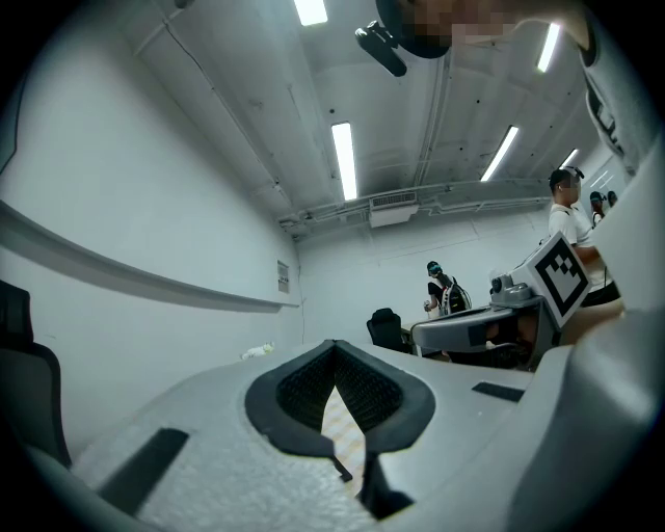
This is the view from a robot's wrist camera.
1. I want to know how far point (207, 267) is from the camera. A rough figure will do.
1.21 m
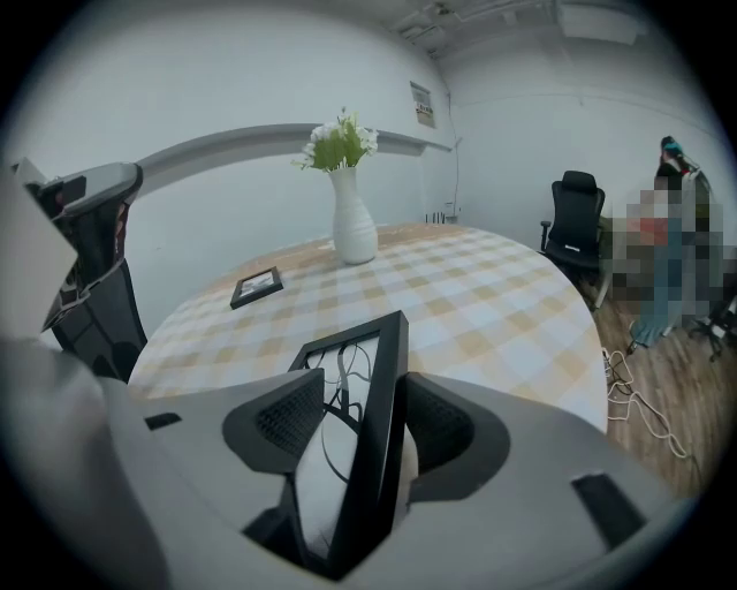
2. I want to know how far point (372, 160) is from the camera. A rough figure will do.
1.44 m
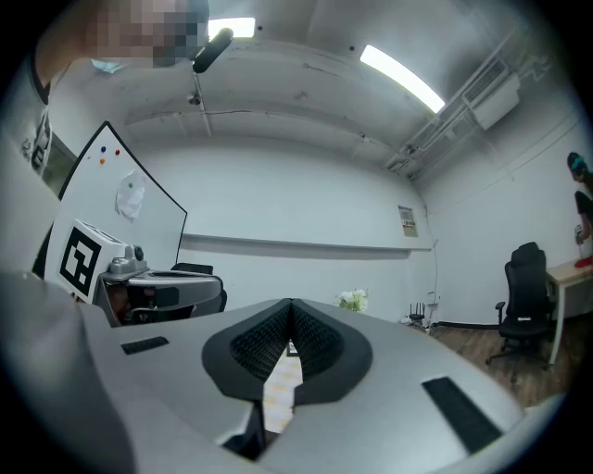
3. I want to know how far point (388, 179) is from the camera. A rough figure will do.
2.29 m
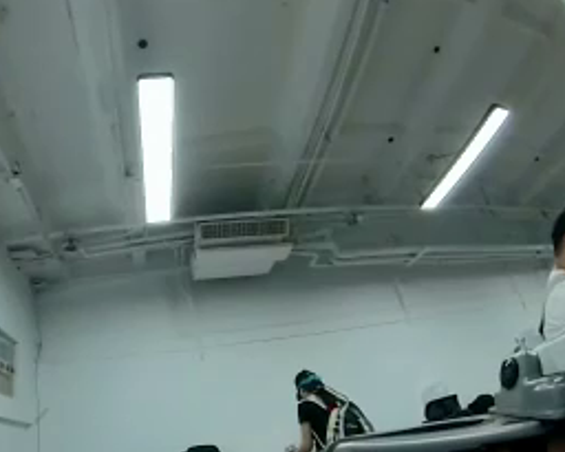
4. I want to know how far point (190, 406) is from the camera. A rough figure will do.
2.88 m
